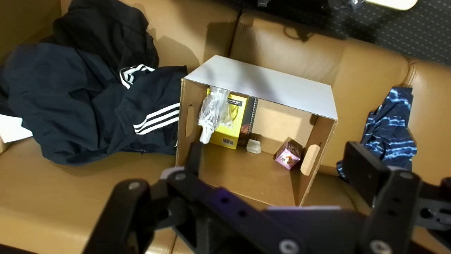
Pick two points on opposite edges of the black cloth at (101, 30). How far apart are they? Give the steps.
Actual span ≈ 29.6 cm
Edge pixels: (66, 13), (158, 57)
Apparent span = √((158 − 66)² + (57 − 13)²) = 102 px
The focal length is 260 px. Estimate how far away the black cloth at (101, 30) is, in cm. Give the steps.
Depth = focal length × actual span / apparent span = 260 × 29.6 / 102 = 75.5 cm
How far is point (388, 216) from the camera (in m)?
0.082
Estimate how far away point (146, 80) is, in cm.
76.6
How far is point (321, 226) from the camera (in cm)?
8.7
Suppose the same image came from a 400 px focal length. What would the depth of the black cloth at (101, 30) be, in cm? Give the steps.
Depth = focal length × actual span / apparent span = 400 × 29.6 / 102 = 116.1 cm
